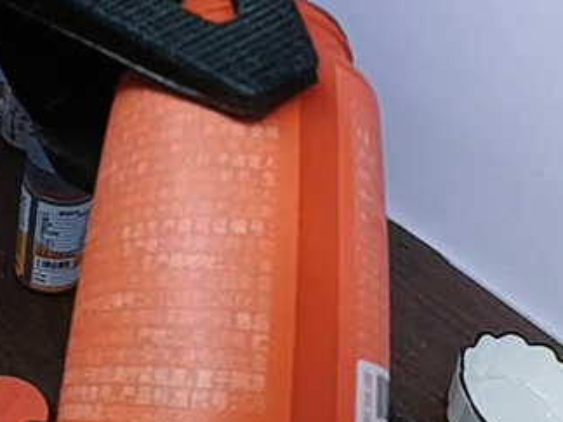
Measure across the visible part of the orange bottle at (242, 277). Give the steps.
True span ≈ 4.6 cm
Edges: (82, 277), (388, 277)
Apparent span = 388 - 82 = 306 px
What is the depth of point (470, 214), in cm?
61.1
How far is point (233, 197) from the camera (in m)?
0.081
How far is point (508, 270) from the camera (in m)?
0.574
